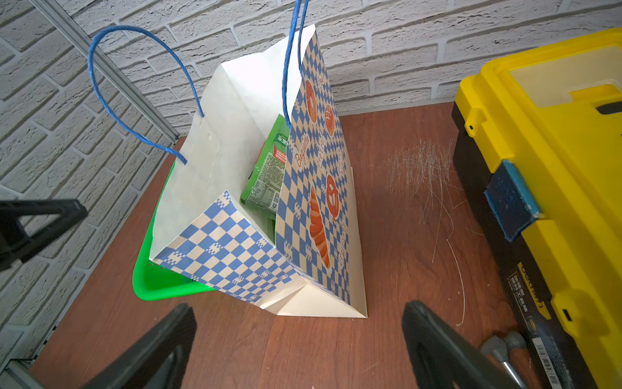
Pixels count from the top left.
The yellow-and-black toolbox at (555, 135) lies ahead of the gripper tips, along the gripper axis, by 141 mm.
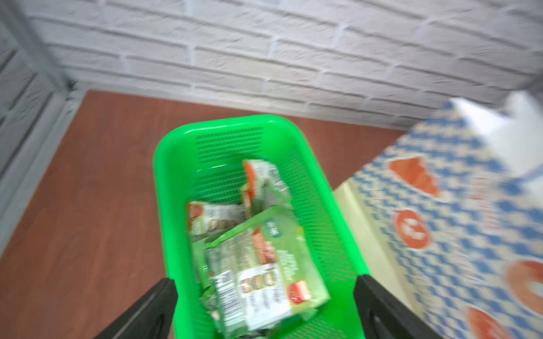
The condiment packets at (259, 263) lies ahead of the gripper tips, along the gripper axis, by 123 mm.
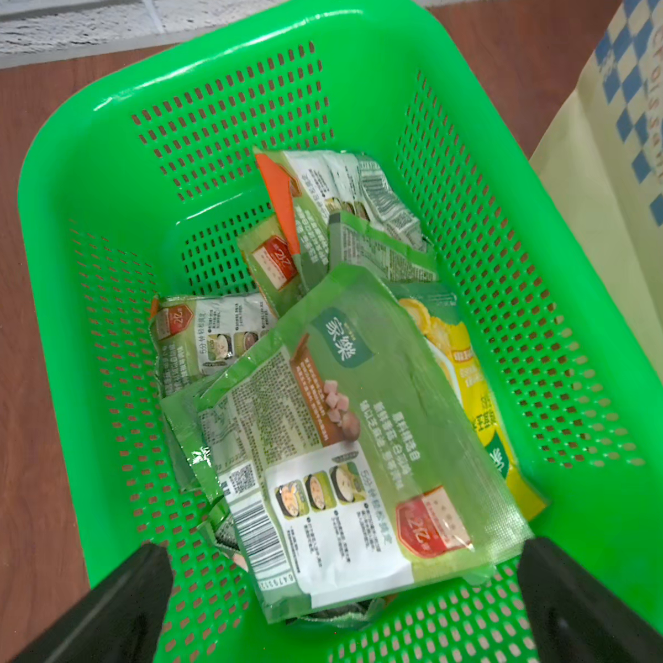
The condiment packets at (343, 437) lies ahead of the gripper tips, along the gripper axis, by 75 mm.
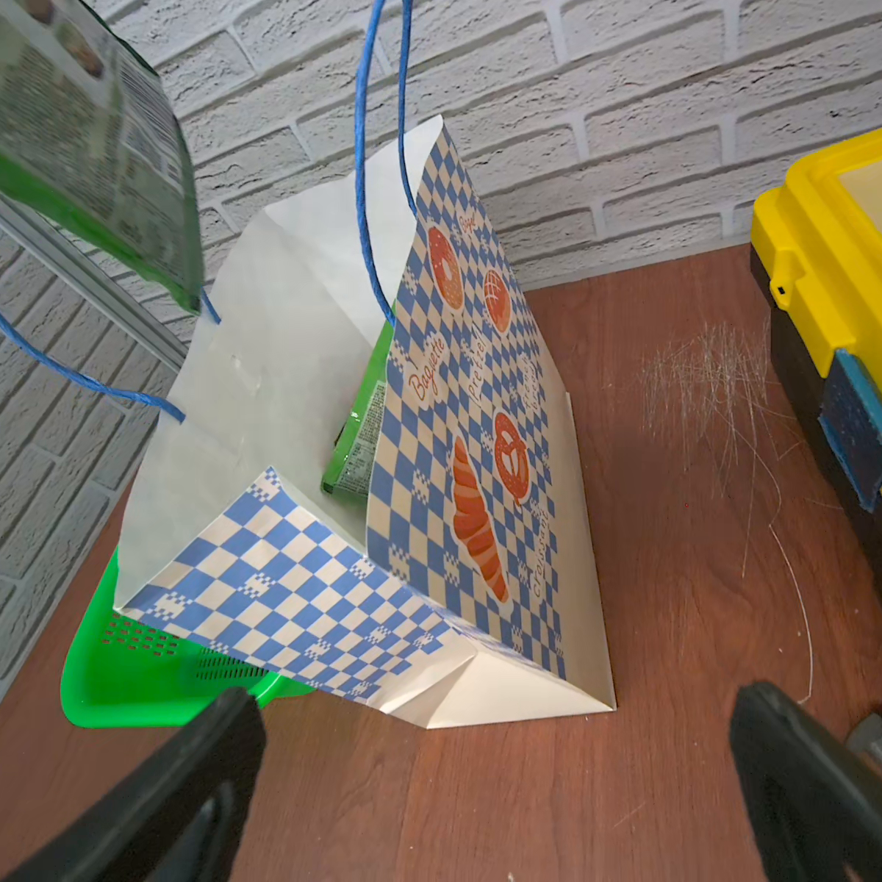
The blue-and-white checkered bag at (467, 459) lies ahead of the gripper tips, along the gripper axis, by 142 mm.
